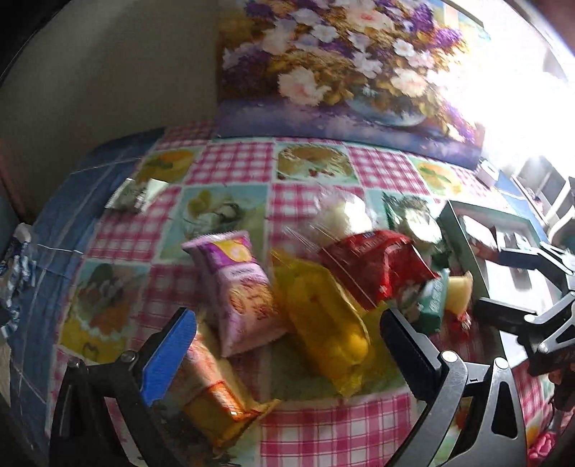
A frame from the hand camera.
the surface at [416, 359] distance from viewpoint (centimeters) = 6.6
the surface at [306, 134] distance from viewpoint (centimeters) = 35.7
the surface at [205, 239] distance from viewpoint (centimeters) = 17.7
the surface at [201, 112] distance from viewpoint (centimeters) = 41.2
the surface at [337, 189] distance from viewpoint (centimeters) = 27.5
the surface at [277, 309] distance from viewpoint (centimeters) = 15.2
